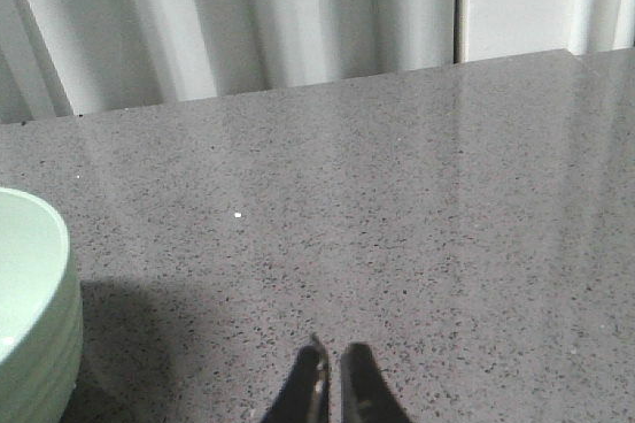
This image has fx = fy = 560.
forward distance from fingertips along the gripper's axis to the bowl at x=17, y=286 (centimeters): 18.4
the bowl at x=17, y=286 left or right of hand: left
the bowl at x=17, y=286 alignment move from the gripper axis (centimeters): left 16.7; down 6.6
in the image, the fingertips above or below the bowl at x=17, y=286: below
